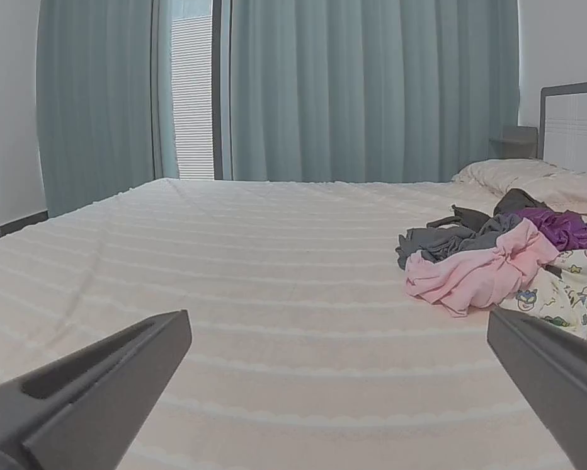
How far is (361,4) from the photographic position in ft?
4.738

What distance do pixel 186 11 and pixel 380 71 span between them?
1.311 metres

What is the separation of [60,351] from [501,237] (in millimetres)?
716

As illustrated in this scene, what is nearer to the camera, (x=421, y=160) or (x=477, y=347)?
(x=477, y=347)

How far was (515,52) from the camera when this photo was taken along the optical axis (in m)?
1.387

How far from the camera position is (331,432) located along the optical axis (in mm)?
323

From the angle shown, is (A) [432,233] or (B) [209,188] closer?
(A) [432,233]

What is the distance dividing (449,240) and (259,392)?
0.447m

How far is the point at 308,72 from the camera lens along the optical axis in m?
1.642

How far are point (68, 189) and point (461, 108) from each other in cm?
278.0

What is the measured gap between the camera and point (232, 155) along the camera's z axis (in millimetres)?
1915

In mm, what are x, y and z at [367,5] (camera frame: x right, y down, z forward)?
(382, -1231, 1447)

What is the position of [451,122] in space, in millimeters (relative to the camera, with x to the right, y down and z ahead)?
(889, -608, 1619)

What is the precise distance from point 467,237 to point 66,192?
2673 millimetres

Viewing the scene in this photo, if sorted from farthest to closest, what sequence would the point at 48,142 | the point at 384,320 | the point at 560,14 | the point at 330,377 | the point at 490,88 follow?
the point at 48,142
the point at 490,88
the point at 560,14
the point at 384,320
the point at 330,377

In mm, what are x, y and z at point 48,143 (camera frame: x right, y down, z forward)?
(-1881, -583, 2133)

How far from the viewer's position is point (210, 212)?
3.604ft

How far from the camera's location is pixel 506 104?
5.019 ft

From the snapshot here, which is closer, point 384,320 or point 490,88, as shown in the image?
point 384,320

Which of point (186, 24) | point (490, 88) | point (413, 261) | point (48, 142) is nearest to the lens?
point (413, 261)

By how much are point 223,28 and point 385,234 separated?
165.5 cm

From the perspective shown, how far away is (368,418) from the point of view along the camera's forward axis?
0.337 metres

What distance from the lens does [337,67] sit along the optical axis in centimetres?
159.9
